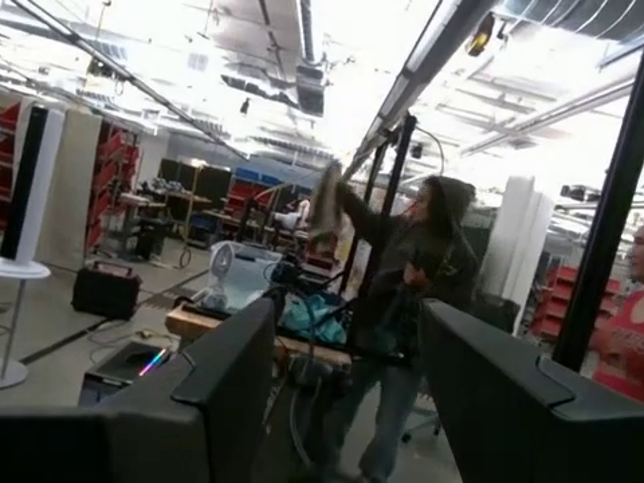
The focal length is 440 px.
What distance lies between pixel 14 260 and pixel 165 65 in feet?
12.586

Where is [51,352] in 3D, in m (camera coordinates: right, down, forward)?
(-1.933, 0.791, 3.033)

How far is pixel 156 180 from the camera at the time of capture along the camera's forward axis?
5.765 meters

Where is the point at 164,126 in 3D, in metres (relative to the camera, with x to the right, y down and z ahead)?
(-2.120, -1.543, 5.790)

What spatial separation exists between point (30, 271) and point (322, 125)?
395.9cm

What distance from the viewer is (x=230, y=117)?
5.730 meters

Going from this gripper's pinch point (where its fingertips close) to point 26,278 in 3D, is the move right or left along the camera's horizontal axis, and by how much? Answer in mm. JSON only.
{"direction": "left", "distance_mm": 1730}

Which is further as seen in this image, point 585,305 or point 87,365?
point 87,365

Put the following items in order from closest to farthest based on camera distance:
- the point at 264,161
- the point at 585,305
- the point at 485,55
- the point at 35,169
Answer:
the point at 585,305, the point at 35,169, the point at 485,55, the point at 264,161

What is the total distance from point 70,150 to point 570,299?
494.6 centimetres

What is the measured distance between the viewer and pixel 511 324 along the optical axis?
10.946 ft

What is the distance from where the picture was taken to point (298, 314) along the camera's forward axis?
1940 millimetres

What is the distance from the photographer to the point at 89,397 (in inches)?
70.59

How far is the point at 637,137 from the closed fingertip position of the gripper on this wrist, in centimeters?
75.4

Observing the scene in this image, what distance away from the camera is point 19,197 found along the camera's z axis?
2.492 metres

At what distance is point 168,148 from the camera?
229.14 inches

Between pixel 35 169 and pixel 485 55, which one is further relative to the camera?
pixel 485 55

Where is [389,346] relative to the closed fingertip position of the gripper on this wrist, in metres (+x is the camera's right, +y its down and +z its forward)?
(0.288, 0.441, 1.795)

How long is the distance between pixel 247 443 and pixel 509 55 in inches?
173.99

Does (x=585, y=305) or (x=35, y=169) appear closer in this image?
(x=585, y=305)

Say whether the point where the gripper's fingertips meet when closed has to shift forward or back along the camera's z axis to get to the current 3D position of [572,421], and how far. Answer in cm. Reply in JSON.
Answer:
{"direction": "back", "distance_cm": 5.5}

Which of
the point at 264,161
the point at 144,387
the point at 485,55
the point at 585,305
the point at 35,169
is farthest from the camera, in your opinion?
the point at 264,161

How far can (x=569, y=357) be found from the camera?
696 millimetres

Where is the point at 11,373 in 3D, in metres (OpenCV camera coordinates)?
(-1.908, 0.811, 2.593)

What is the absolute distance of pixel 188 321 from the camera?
1.782 meters

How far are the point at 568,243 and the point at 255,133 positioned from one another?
13.413 feet

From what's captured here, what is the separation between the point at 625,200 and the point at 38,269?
2.897 m
